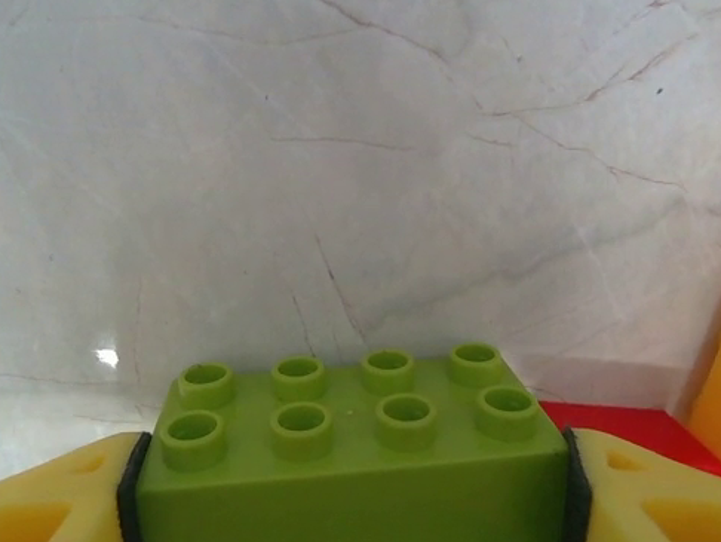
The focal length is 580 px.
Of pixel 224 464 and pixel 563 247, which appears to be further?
pixel 563 247

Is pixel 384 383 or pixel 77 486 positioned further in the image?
pixel 384 383

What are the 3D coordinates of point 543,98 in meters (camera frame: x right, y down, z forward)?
(0.032, -0.030, 0.101)

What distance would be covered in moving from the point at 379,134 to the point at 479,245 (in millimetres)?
28

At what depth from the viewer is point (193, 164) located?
9.8 centimetres

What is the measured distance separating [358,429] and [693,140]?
0.08 meters

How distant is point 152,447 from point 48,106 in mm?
58

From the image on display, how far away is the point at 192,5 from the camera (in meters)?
0.09

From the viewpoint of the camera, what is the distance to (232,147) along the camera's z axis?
0.10 meters

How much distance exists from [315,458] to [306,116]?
0.06 m

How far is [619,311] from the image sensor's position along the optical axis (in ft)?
0.38

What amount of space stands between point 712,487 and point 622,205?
5.4 centimetres

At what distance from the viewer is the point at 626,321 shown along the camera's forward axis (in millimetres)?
117

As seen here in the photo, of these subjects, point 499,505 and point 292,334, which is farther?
point 292,334

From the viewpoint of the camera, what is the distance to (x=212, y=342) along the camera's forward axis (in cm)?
10.8

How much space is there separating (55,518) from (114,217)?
0.163ft

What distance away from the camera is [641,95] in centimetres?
10.3

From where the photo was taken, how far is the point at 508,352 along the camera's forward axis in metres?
0.12

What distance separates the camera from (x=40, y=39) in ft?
0.29

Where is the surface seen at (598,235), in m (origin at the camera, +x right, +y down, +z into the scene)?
(0.045, -0.007, 0.110)

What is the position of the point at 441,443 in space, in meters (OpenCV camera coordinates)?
(0.012, 0.026, 0.091)
